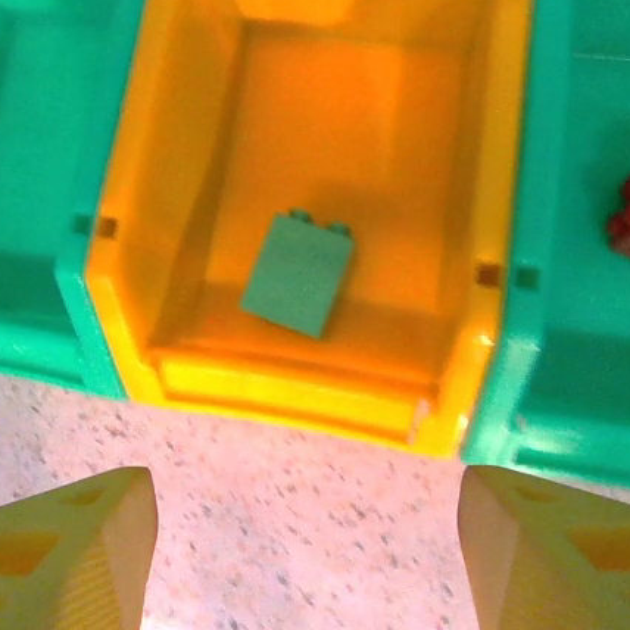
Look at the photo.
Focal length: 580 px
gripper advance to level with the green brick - 12.2 cm
